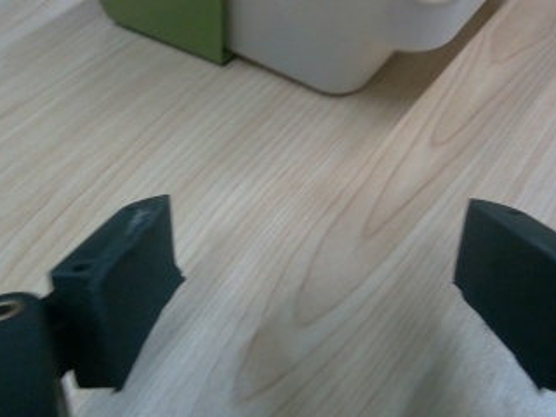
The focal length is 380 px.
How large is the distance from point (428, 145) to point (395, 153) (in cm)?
1.4

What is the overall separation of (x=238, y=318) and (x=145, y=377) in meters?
0.04

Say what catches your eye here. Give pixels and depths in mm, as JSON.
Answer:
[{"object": "table", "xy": [287, 252], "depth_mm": 139}]

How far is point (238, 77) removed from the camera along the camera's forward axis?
0.20 m

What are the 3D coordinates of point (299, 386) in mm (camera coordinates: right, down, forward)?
(7, 54, 113)

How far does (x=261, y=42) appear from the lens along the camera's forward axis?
7.11 inches

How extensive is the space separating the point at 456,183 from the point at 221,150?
0.332ft

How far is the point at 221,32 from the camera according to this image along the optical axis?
7.29 inches

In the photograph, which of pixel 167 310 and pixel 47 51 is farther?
pixel 47 51

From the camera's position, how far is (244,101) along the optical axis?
19.3cm

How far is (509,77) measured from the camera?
169 mm

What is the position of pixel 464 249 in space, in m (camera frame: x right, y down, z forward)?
(0.047, 0.010, 0.093)

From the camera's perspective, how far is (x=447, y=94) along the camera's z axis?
6.67 inches

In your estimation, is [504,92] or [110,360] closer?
[110,360]

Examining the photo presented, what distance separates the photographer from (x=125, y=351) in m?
0.07

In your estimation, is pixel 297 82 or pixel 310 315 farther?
pixel 297 82

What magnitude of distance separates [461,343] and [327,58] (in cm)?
12.0

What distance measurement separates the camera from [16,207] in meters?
0.18
